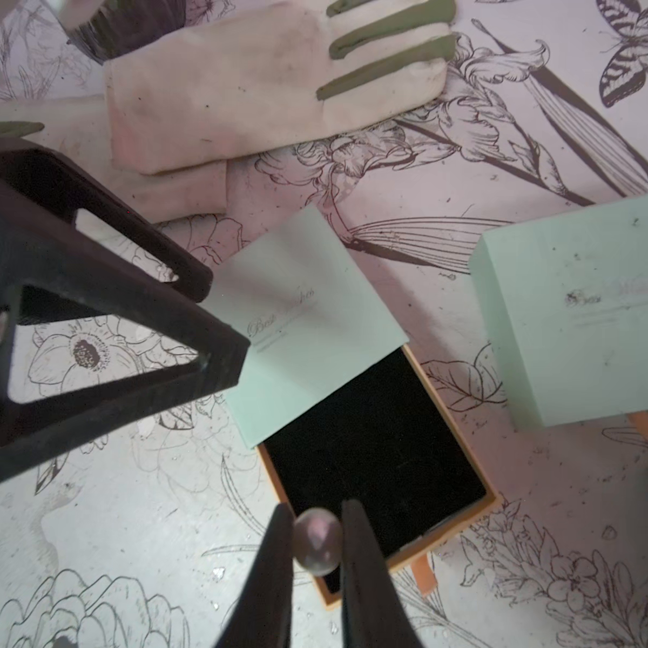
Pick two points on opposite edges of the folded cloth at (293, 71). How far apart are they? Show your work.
Physical size: about 24.4 cm
Opposite edges: (108, 112), (454, 36)
Size in pixels = sqrt((454 - 108)^2 + (112 - 36)^2) = 354 px
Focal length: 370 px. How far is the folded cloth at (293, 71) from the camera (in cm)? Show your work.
Distance from the camera = focal length * physical size / size in pixels = 370 * 24.4 / 354 = 25.5 cm
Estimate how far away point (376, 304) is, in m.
0.183
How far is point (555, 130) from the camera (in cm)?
23.3
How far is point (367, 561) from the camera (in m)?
0.074
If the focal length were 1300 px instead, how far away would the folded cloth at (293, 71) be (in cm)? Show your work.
Distance from the camera = focal length * physical size / size in pixels = 1300 * 24.4 / 354 = 89.6 cm
